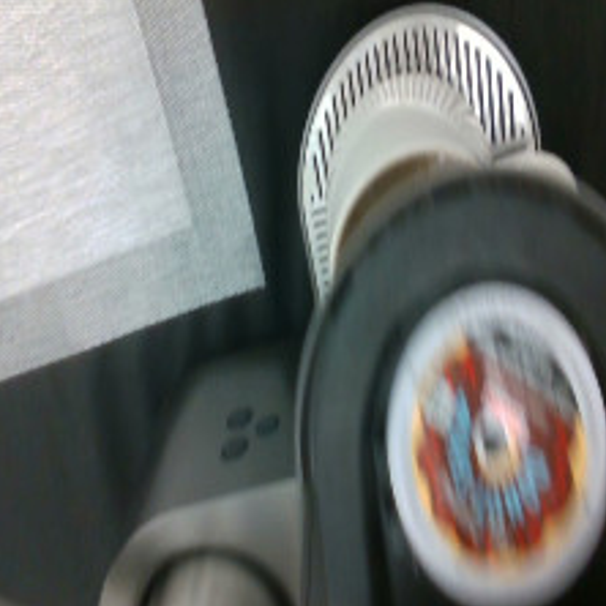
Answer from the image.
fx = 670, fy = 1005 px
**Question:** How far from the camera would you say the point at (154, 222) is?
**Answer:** approx. 465 mm

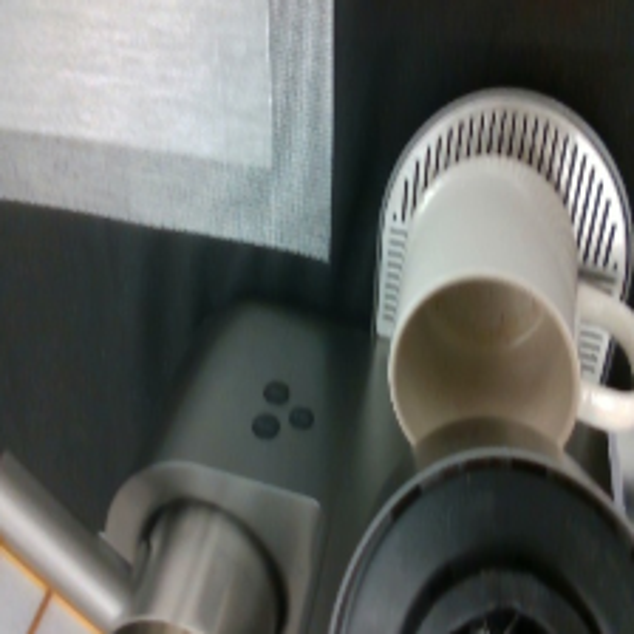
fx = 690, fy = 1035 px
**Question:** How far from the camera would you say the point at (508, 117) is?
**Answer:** approx. 392 mm

